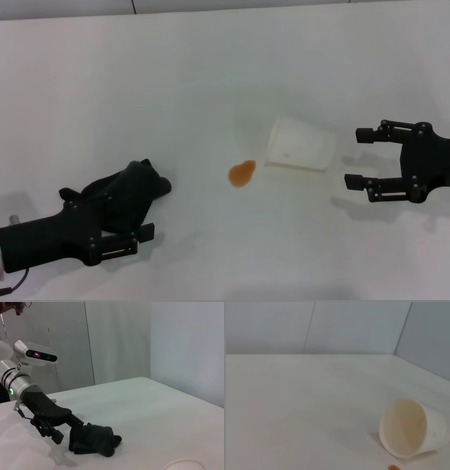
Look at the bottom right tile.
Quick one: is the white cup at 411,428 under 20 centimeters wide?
Yep
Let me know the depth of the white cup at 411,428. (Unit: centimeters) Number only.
39.0
